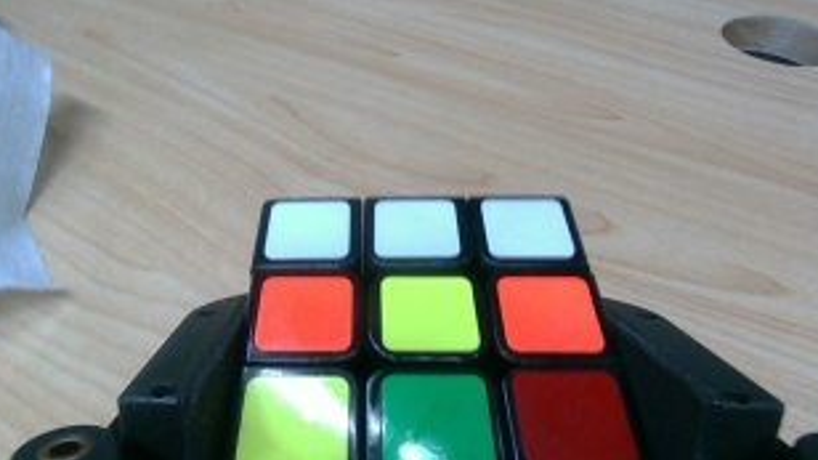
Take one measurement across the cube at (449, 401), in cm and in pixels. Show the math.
True span ≈ 5.1 cm
Endpoints: (240, 401), (625, 401)
Span in the image = 625 − 240 = 385 px
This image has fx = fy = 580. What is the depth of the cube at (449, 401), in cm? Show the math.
Distance from the camera = focal length × true span / span in the image = 580 × 5.1 / 385 = 7.7 cm
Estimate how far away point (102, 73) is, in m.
0.25
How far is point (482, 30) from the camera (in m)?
0.27
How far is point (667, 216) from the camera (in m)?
0.18
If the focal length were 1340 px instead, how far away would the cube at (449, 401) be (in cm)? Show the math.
Distance from the camera = focal length × true span / span in the image = 1340 × 5.1 / 385 = 17.8 cm
